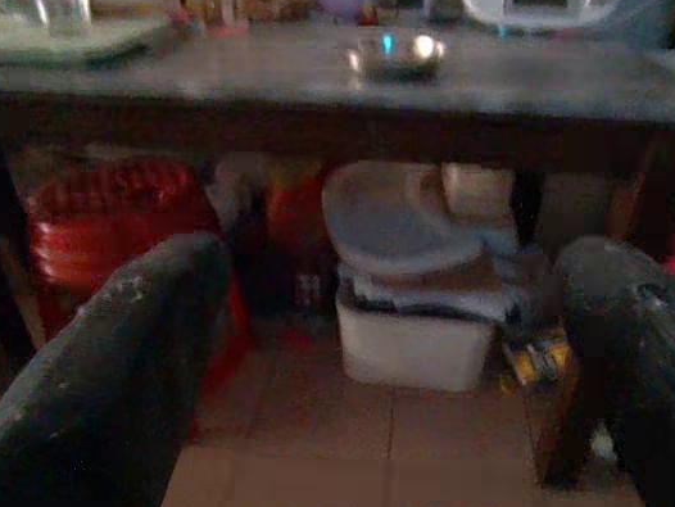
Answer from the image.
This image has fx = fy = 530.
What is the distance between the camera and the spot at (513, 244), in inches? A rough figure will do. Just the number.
41
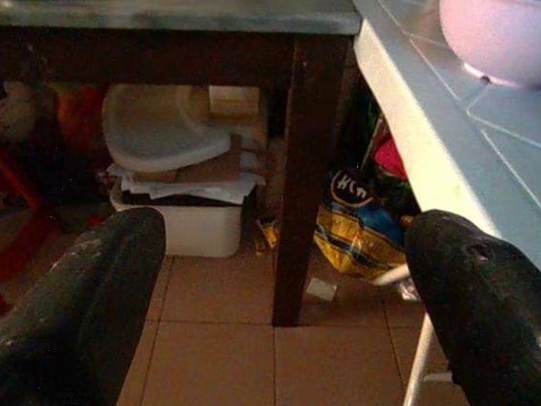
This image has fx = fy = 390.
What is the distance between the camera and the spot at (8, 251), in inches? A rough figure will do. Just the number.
33
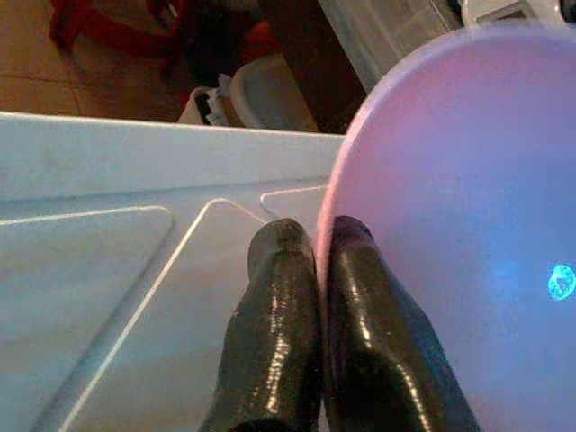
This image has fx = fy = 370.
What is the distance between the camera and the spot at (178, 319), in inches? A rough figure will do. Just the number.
4
